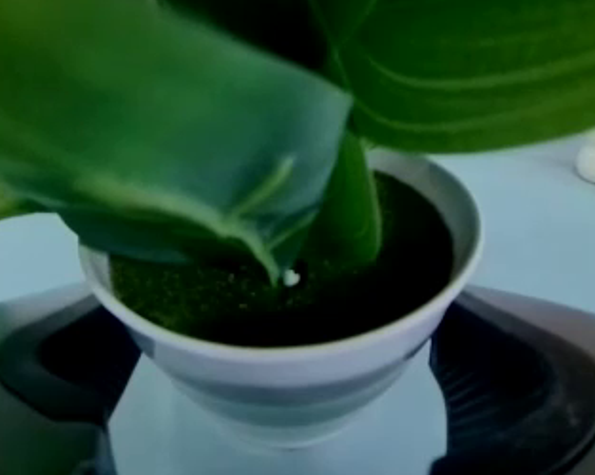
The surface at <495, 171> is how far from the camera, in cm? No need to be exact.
29 centimeters.
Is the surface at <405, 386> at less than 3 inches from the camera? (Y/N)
N.
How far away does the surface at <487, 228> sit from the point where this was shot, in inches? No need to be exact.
Close to 8 inches.
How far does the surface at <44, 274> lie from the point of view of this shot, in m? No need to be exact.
Somewhere near 0.16 meters.
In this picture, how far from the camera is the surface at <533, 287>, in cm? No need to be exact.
Maybe 15 centimeters.
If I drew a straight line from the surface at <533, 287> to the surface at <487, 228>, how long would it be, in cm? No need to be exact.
About 6 centimeters, straight-line.
